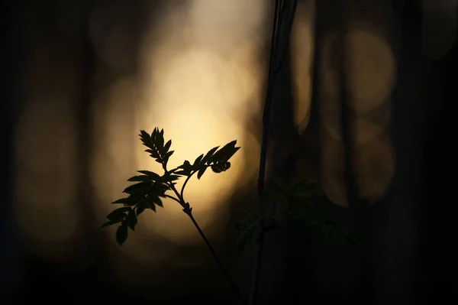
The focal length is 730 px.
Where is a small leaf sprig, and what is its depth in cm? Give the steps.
Location: (288, 215)
Endpoints: (243, 213), (355, 235)
Apparent span = sqrt((355 - 243)^2 + (235 - 213)^2) = 114 px
Actual span ≈ 14.9 cm
Distance from the camera = focal length * actual span / apparent span = 730 * 14.9 / 114 = 95.4 cm
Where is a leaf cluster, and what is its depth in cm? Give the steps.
Location: (162, 183)
Endpoints: (102, 225), (235, 141)
Apparent span = sqrt((235 - 102)^2 + (225 - 141)^2) = 157 px
Actual span ≈ 20.4 cm
Distance from the camera = focal length * actual span / apparent span = 730 * 20.4 / 157 = 94.9 cm
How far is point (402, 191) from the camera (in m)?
1.430
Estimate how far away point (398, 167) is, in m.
1.439
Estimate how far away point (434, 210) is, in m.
1.409
